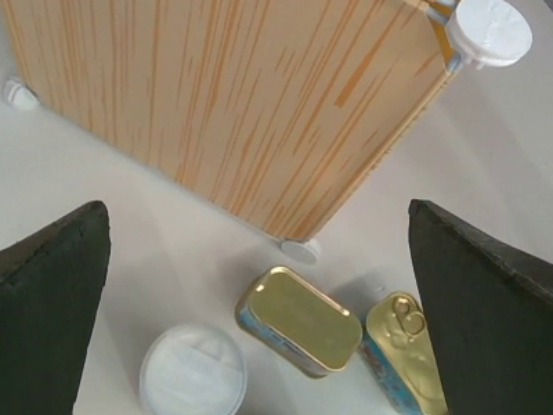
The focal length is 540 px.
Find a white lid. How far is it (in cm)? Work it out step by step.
Pixel: (192, 390)
Endpoints: (150, 349), (237, 407)
Span in pixels = √((237 - 150)² + (407 - 349)²) = 105 px
Physical span ≈ 6.5 cm
Depth = focal length · physical span / span in pixels = 540 · 6.5 / 105 = 33.4 cm
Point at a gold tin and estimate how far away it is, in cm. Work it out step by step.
Pixel: (284, 311)
Endpoints: (249, 286), (349, 358)
Span in pixels = √((349 - 249)² + (358 - 286)²) = 123 px
Physical span ≈ 9.8 cm
Depth = focal length · physical span / span in pixels = 540 · 9.8 / 123 = 43.0 cm
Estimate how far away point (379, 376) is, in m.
0.462
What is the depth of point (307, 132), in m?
0.351
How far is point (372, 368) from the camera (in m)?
0.467
